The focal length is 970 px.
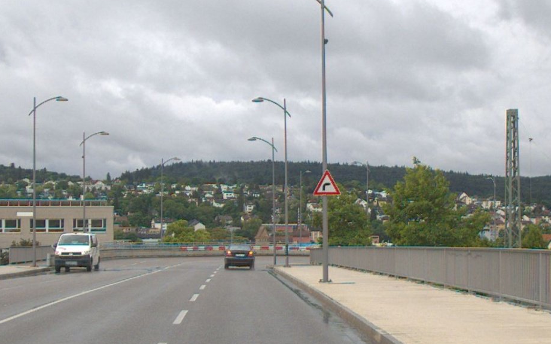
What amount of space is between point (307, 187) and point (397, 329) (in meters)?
15.6

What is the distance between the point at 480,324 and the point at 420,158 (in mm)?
42313

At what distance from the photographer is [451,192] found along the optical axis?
183ft

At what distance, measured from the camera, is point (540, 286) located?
16.2 meters

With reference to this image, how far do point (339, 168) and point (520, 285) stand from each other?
12.2 m

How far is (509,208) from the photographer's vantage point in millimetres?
46225

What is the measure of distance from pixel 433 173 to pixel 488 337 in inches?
1650

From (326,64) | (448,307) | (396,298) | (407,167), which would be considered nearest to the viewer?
(448,307)

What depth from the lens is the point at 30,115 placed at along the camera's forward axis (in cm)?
5132

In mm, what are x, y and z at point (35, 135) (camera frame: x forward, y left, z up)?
(51336, 12734, 1849)

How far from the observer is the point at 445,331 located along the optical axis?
13.2 metres

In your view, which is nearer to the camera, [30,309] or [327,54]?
[30,309]

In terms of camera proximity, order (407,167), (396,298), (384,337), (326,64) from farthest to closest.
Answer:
1. (407,167)
2. (326,64)
3. (396,298)
4. (384,337)

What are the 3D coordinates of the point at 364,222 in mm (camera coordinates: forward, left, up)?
(64220, -5877, -3191)

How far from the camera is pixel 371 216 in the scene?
63394 mm

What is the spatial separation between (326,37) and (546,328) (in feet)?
57.7

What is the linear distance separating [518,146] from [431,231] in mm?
8213

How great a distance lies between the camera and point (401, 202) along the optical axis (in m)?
54.9

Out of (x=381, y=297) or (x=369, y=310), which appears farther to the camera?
(x=381, y=297)

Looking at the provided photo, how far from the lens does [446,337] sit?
1236 cm

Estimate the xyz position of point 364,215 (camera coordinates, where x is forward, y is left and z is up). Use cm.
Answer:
(6331, -585, -275)

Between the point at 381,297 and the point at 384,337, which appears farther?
the point at 381,297

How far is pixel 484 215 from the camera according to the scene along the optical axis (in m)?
54.1
